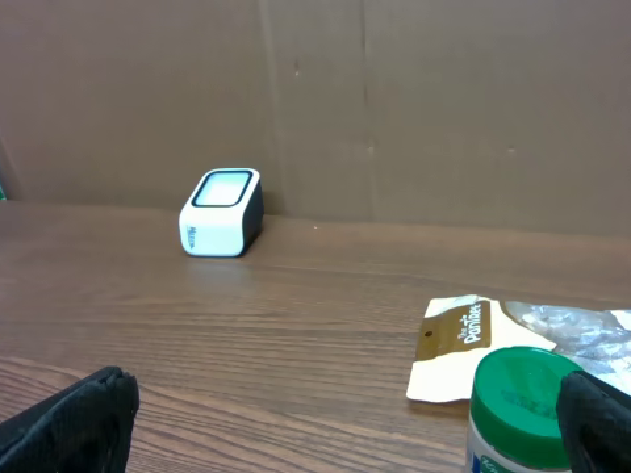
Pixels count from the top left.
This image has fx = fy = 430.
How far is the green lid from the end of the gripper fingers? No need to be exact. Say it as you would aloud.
Seventeen centimetres.

